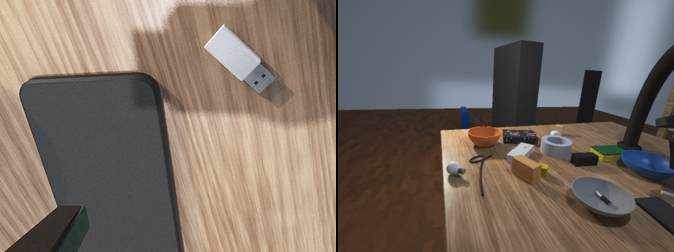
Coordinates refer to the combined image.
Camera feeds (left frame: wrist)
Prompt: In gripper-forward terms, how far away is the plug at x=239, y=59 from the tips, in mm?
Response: Estimated 87 mm.

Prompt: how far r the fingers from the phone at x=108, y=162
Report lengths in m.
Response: 0.116 m, roughly.

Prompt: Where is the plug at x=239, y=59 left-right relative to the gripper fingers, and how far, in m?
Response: Something like 0.010 m to the right.

